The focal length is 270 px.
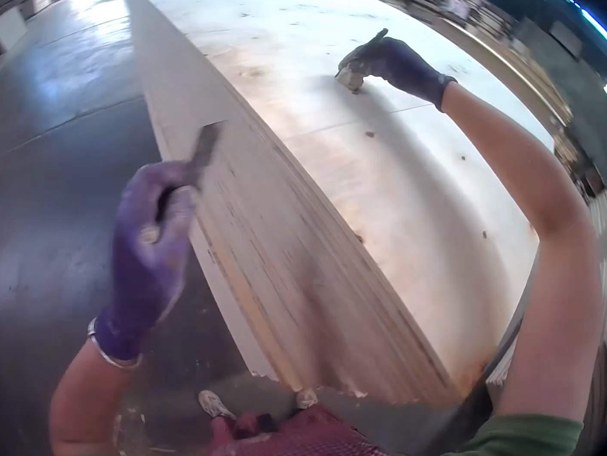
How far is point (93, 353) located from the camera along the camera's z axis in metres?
0.16

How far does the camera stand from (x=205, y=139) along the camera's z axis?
0.18m

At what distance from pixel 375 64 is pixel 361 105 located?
6.3cm

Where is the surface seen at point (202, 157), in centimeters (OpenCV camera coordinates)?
(-7.7, -5.4, 18.7)

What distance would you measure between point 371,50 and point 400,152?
0.470ft

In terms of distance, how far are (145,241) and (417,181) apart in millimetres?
272

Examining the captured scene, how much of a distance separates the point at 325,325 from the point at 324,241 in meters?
0.13

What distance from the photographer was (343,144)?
0.896 ft

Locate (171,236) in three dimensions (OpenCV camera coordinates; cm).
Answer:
(-9.4, 0.7, 17.4)

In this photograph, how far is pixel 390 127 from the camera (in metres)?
0.32

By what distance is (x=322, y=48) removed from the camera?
412 millimetres

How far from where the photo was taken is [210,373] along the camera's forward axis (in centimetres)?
123.3

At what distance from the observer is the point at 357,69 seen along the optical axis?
31.9cm

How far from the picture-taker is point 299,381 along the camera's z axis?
0.51 m

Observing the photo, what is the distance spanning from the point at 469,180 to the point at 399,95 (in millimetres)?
177

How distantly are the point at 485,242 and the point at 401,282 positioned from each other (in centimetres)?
14.3

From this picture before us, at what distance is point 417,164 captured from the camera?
293 millimetres

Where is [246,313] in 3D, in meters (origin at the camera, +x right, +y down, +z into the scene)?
(-0.129, 0.202, 0.592)
